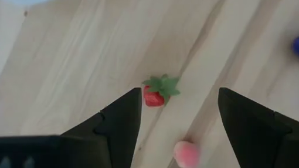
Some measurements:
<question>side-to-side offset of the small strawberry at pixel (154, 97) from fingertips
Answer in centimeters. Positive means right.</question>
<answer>-2.2</answer>
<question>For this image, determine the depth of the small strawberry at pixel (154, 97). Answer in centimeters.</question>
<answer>21.7</answer>
